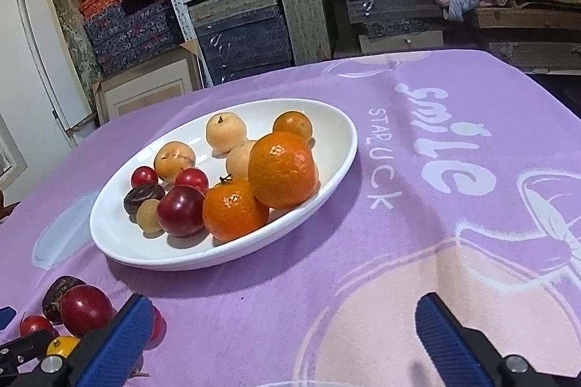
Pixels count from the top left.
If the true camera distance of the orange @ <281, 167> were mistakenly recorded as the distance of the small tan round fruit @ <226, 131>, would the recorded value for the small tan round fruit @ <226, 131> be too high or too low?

Too low.

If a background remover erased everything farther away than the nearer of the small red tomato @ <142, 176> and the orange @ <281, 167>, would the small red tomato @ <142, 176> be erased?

Yes.

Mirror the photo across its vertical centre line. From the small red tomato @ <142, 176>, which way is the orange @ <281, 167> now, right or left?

Left.

